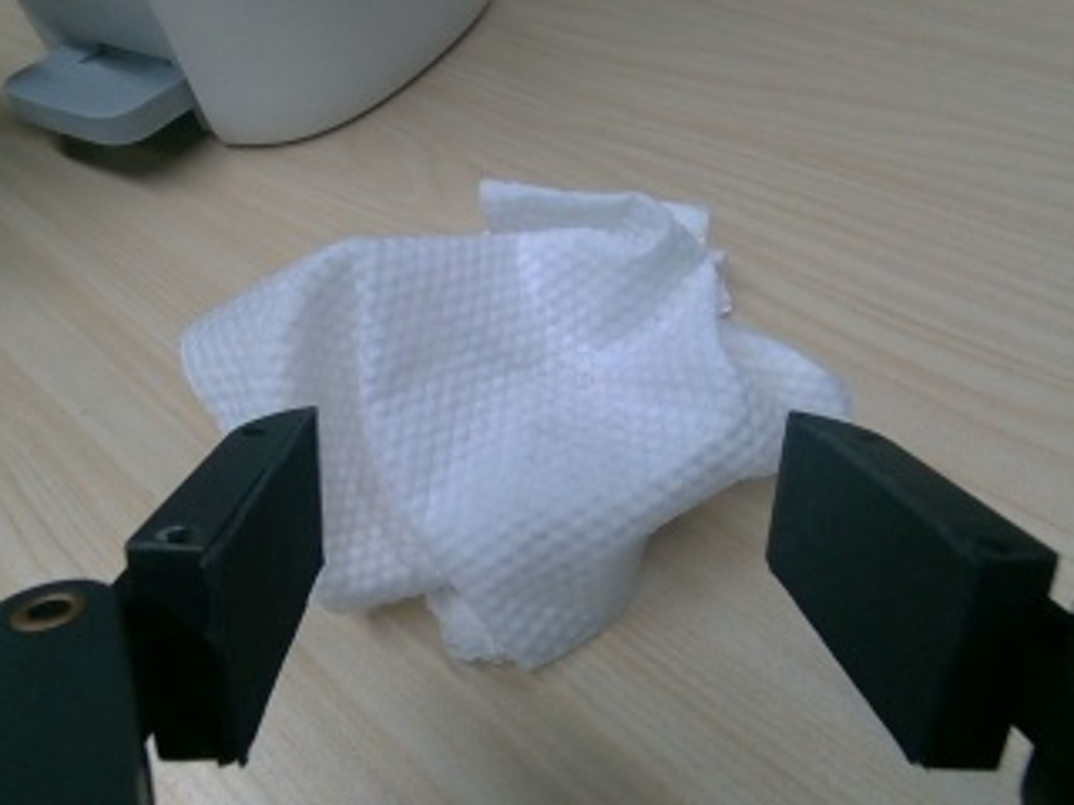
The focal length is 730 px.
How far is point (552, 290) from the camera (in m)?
0.161
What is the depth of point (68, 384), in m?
0.211
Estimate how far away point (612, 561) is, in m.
0.137
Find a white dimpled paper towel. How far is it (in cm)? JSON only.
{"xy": [518, 360], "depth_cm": 15.9}
